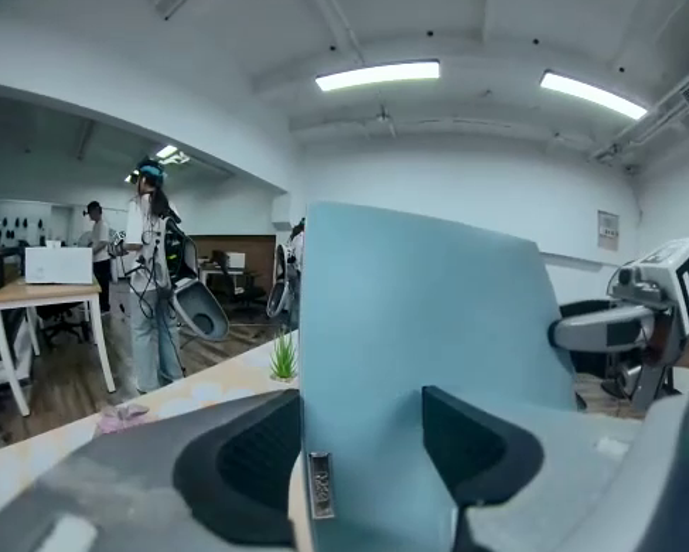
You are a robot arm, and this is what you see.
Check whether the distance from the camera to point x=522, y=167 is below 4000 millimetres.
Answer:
yep
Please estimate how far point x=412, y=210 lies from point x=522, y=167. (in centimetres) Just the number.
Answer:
167.0
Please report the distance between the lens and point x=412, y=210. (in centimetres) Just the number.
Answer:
280.3
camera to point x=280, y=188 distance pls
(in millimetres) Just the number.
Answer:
3191
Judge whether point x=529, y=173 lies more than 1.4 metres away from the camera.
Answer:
yep
